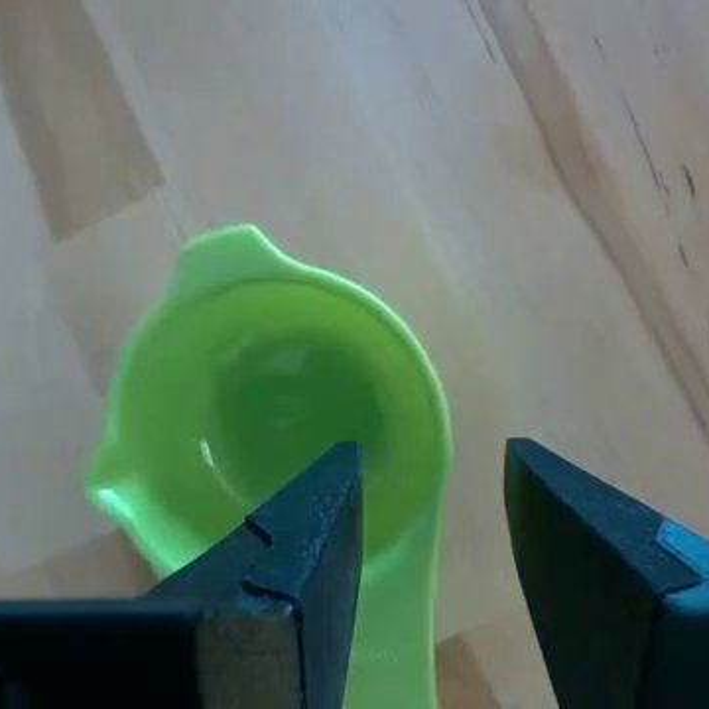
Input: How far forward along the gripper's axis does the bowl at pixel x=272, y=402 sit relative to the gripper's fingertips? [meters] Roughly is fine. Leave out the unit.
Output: 0.04
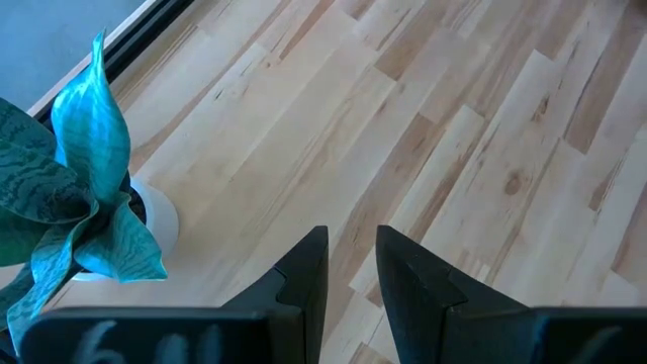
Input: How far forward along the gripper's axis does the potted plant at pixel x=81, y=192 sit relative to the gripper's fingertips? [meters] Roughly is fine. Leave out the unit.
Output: 0.10
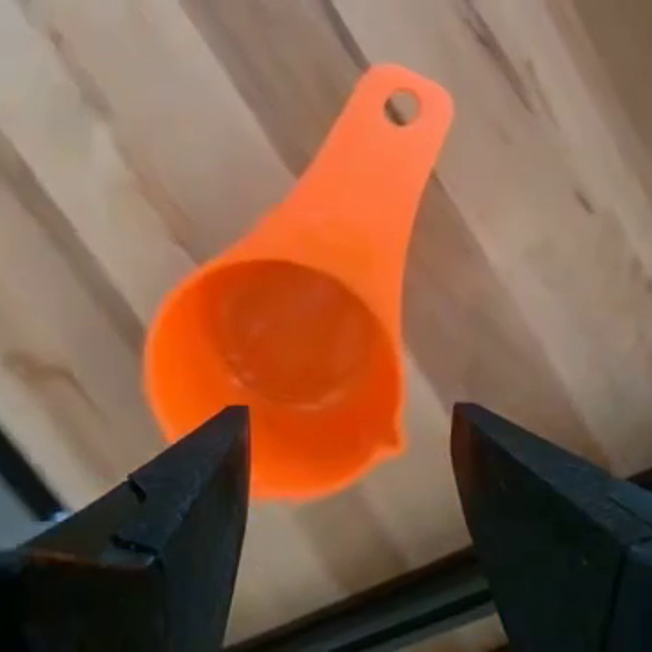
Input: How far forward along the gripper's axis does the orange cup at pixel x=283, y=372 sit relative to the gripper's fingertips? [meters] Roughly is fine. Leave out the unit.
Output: 0.11
